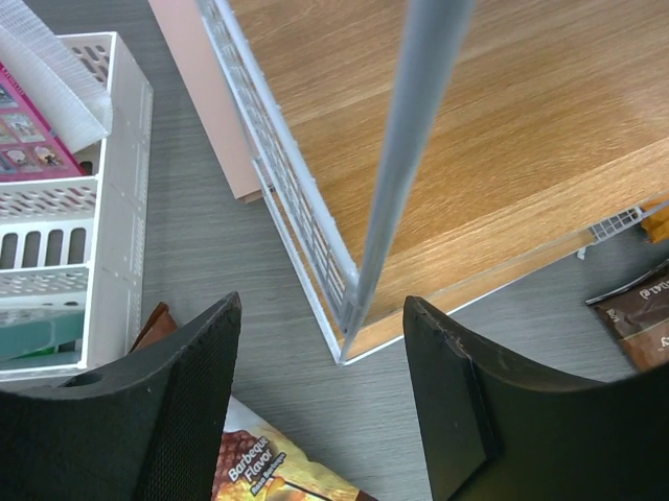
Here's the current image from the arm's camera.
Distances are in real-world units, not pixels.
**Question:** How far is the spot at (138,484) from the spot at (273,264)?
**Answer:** 35.8 cm

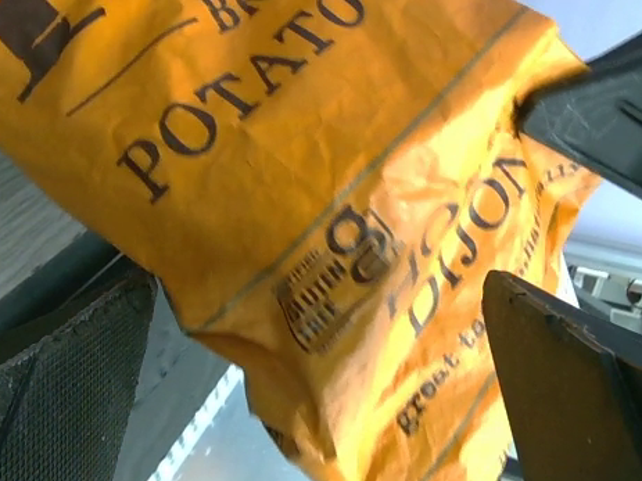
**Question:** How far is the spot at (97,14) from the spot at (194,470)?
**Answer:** 26.5 cm

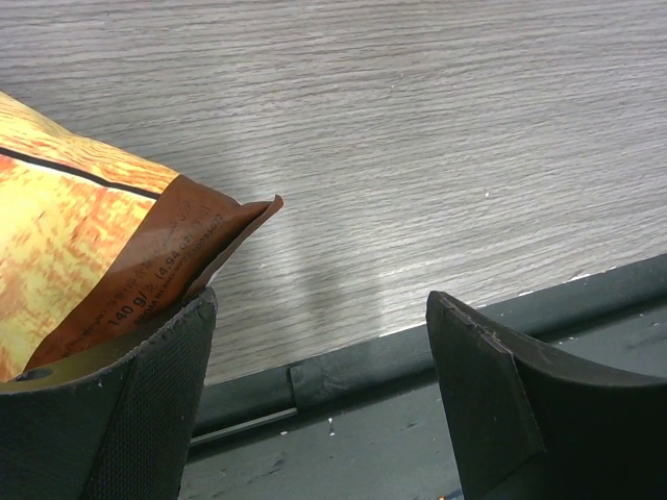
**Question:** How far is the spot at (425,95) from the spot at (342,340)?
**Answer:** 12.8 cm

